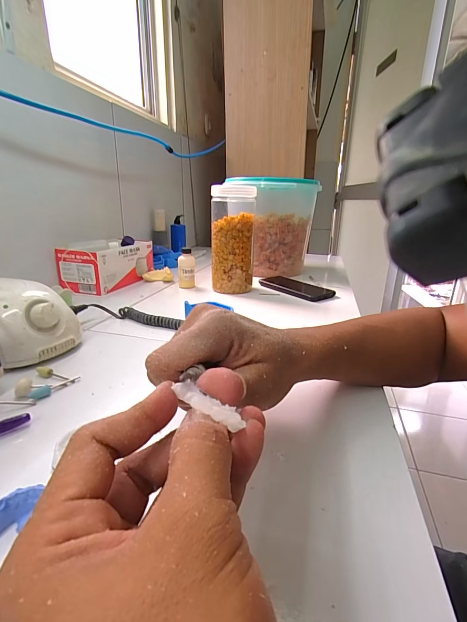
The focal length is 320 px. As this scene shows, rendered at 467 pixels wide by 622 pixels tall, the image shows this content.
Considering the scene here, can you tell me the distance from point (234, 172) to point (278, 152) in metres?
0.206

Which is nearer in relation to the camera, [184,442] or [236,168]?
[184,442]

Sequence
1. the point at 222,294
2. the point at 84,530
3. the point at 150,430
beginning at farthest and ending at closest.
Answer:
the point at 222,294 → the point at 150,430 → the point at 84,530

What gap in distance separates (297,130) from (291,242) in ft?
1.850

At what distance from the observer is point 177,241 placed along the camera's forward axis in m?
1.080

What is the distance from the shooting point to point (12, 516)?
0.189m

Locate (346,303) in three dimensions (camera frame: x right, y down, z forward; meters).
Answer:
(0.225, -0.015, 0.631)

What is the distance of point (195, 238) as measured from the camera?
134.2 cm

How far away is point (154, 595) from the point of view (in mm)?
79

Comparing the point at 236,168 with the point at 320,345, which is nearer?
the point at 320,345

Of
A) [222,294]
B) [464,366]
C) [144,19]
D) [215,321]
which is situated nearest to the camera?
[215,321]

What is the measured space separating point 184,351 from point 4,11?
679mm

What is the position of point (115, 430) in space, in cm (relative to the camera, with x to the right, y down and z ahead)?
(-5.1, 5.2, 13.8)

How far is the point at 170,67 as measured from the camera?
1.052m

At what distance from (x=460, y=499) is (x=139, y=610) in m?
2.025

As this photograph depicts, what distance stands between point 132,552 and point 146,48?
131.8 centimetres

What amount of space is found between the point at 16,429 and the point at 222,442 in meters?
0.228

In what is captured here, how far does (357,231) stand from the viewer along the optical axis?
5.974 feet

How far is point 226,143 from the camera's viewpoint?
1239mm

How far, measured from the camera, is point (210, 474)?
10.9 cm

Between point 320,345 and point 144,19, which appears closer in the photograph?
point 320,345

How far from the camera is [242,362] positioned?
0.688ft

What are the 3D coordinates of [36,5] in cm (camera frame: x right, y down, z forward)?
(-34.2, -53.0, 55.1)
